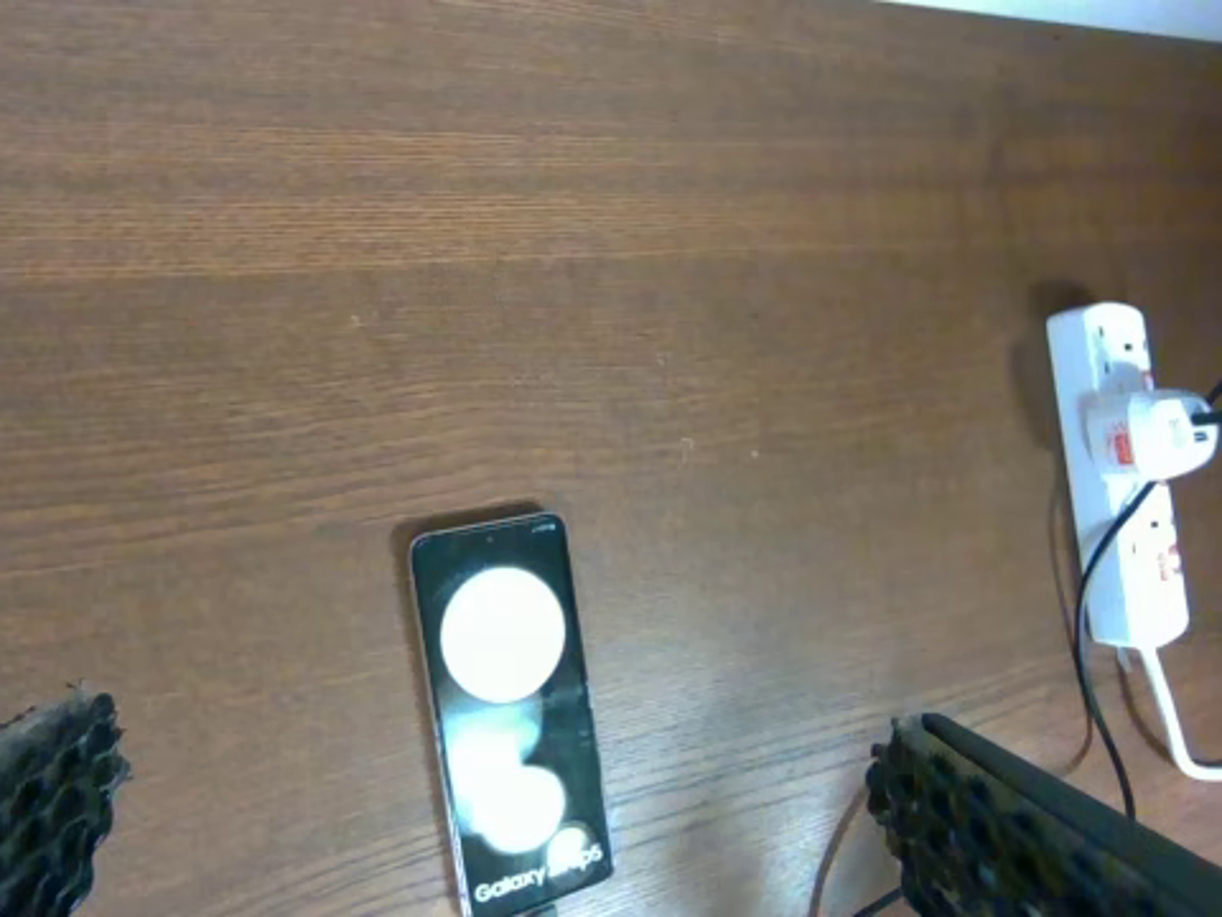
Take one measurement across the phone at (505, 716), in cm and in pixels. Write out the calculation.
Real span ≈ 7.0 cm
Edges: (436, 727), (590, 704)
Span in the image = √((590 - 436)² + (727 - 704)²) = 156 px
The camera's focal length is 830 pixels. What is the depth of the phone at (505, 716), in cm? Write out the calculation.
Depth = focal length × real span / span in the image = 830 × 7.0 / 156 = 37.2 cm
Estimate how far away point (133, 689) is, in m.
0.30
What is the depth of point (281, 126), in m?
0.34
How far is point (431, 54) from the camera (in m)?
0.37
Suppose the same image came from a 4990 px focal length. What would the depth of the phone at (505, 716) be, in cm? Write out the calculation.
Depth = focal length × real span / span in the image = 4990 × 7.0 / 156 = 223.9 cm
